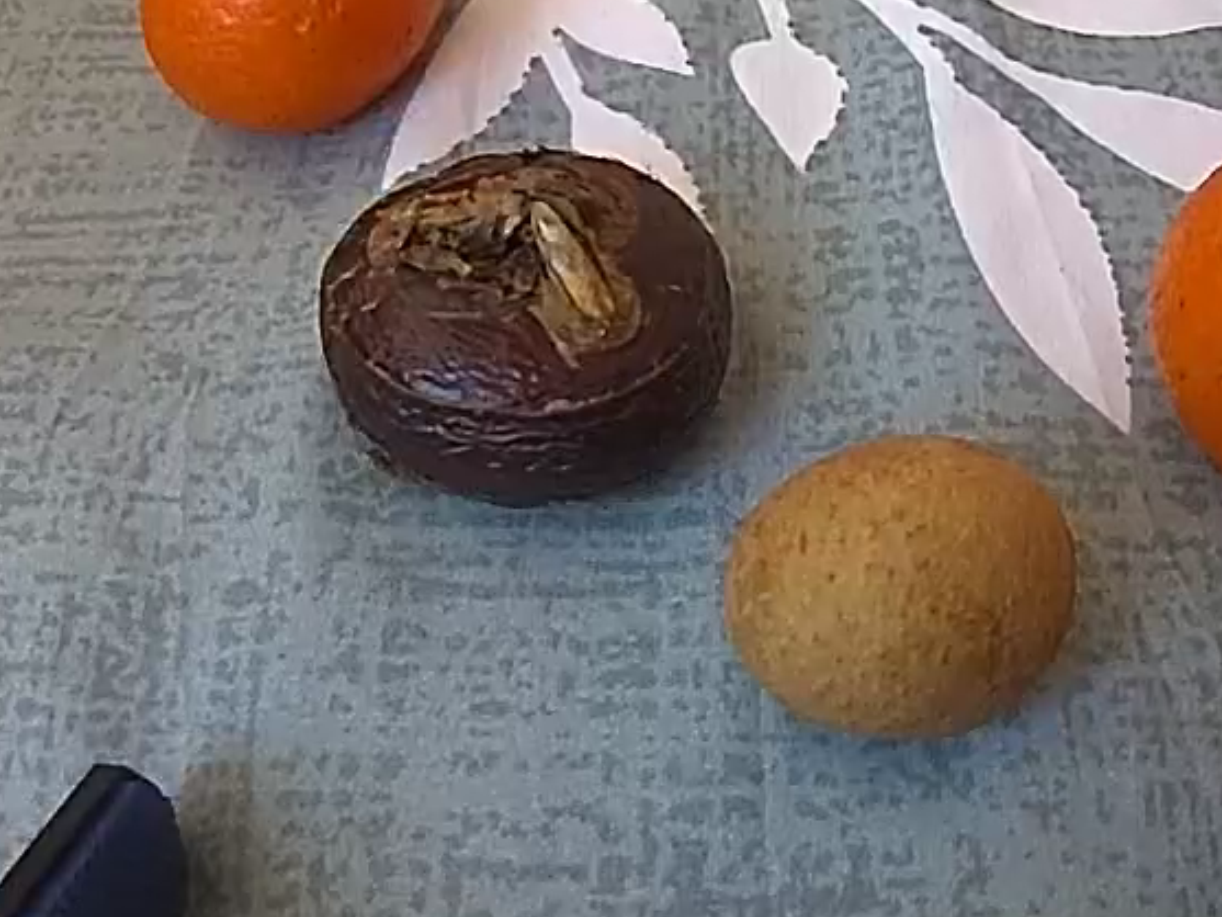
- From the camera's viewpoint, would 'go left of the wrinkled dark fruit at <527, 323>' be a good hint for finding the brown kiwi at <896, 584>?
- No.
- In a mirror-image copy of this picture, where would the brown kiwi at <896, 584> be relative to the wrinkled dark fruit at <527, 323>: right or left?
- Left.
